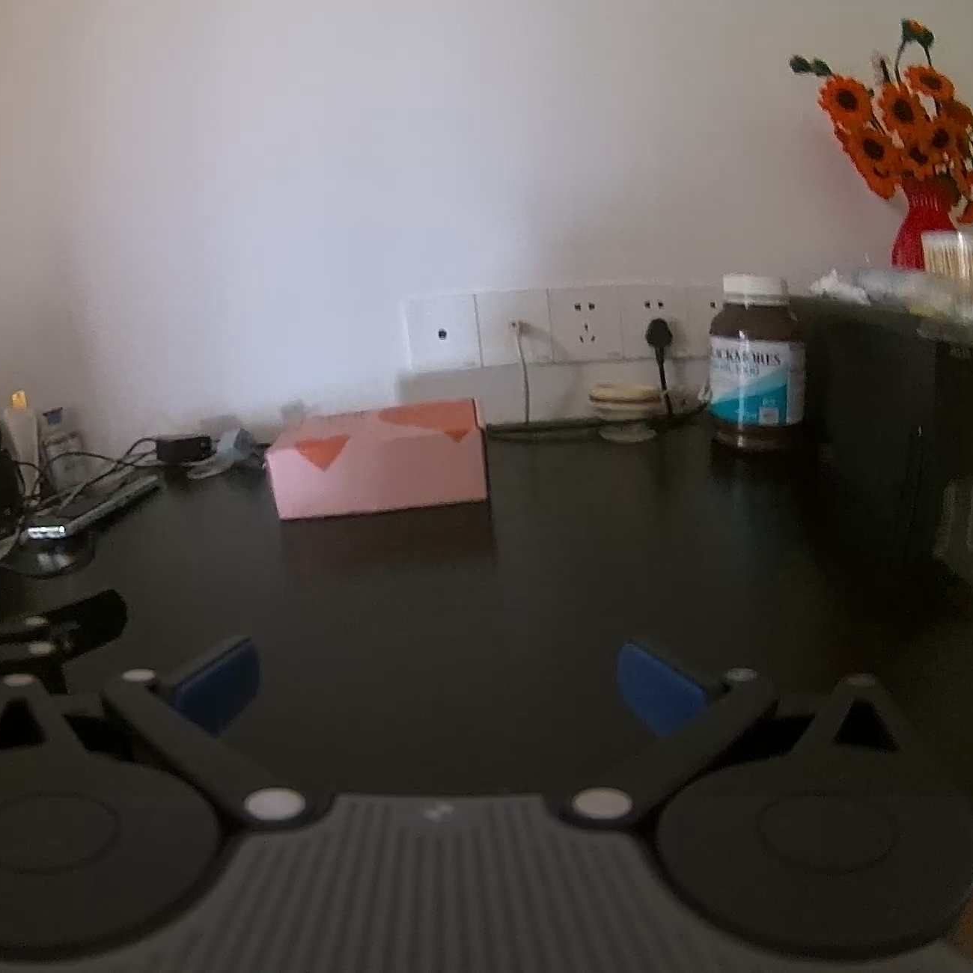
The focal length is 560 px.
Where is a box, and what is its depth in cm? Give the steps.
Position in the image: (400, 457)
Edges: (269, 471), (483, 448)
Size in the image = sqrt((483 - 269)^2 + (471 - 448)^2) = 215 px
Real size ≈ 17.1 cm
Distance from the camera = focal length * real size / size in the image = 560 * 17.1 / 215 = 44.5 cm
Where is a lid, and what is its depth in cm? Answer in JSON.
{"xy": [741, 288], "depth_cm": 42.2}
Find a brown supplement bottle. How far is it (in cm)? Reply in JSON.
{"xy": [758, 352], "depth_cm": 41.7}
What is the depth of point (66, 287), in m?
0.67
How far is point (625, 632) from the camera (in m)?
0.26
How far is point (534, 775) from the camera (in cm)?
18.6
